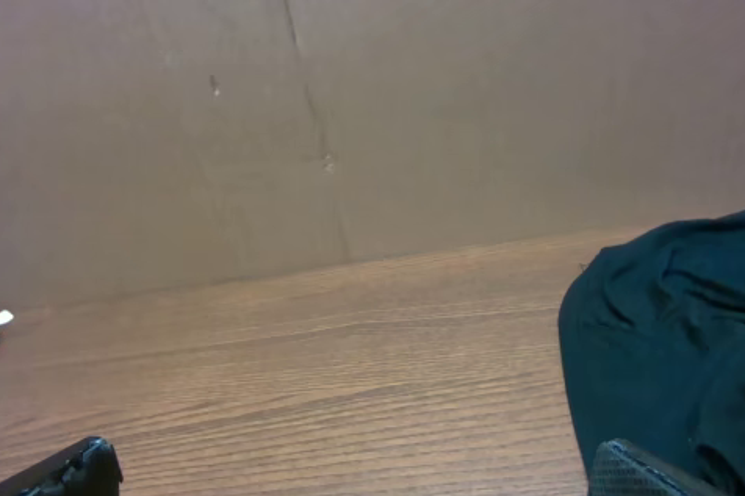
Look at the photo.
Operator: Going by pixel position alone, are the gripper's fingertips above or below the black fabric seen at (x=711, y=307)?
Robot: below
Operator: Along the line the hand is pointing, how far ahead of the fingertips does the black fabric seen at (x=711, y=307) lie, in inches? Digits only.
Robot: 11.3
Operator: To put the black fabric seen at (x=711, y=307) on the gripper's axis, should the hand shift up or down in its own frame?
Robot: down
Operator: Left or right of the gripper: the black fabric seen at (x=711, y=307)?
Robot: right
